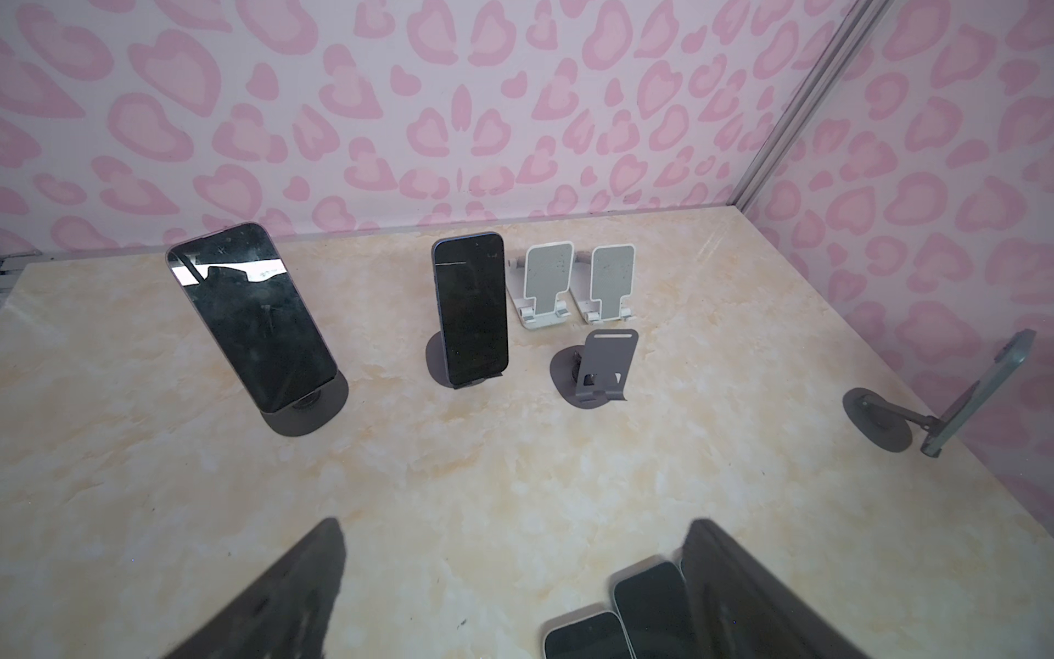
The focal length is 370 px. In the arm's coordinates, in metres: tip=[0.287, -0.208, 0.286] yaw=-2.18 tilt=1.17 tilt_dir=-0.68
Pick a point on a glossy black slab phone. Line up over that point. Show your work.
Glossy black slab phone: pixel (594, 637)
Spot straight below the gripper: (457, 624)
Gap right in the picture ≈ 0.115 m
Gap up in the picture ≈ -0.009 m
Picture right, in the arm's axes = (cos(yaw), sin(yaw)) = (cos(-2.18), sin(-2.18)) = (-0.572, -0.820)
Picture up, in the arm's axes = (-sin(yaw), cos(yaw)) = (0.820, -0.572)
Move = gap right × picture right + gap up × picture up = 0.115 × (-0.572, -0.820) + (-0.009) × (0.820, -0.572) = (-0.073, -0.089) m
New position = tip + move = (0.287, -0.208) + (-0.073, -0.089) = (0.214, -0.297) m
Distance to move = √((-0.073)² + (-0.089)²) = 0.115 m
Lined up before moving (within 0.02 m)? 0.115 ≥ 0.02, so no
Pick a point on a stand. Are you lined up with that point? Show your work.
Stand: pixel (587, 369)
Spot straight below the gripper: (457, 624)
Gap right in the picture ≈ 0.119 m
Gap up in the picture ≈ 0.202 m
Picture right, in the arm's axes = (cos(yaw), sin(yaw)) = (cos(-2.18), sin(-2.18)) = (-0.572, -0.820)
Picture up, in the arm's axes = (-sin(yaw), cos(yaw)) = (0.820, -0.572)
Move = gap right × picture right + gap up × picture up = 0.119 × (-0.572, -0.820) + 0.202 × (0.820, -0.572) = (0.098, -0.213) m
New position = tip + move = (0.287, -0.208) + (0.098, -0.213) = (0.385, -0.421) m
Distance to move = √(0.098² + (-0.213)²) = 0.234 m
Lined up (within 0.02 m)? 0.234 ≥ 0.02, so no
